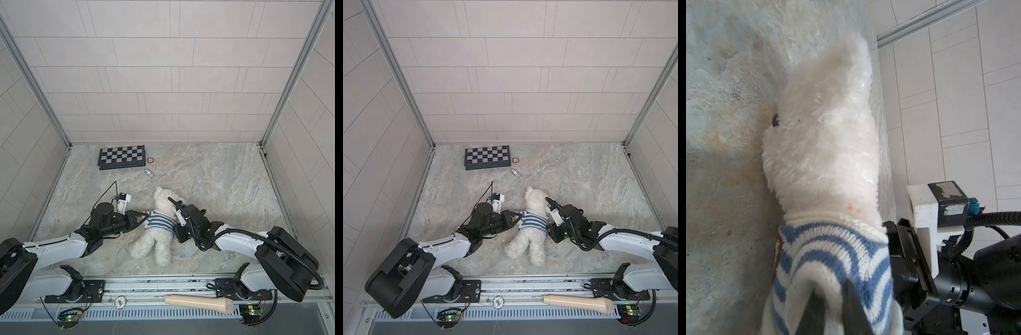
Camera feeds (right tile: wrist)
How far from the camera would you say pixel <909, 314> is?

19.3 cm

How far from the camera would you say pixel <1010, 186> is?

63.3 cm

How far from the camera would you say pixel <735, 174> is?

14.5 cm

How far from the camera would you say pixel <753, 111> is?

17.0 cm

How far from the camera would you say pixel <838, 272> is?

8.0 cm

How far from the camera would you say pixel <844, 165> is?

12.5 cm

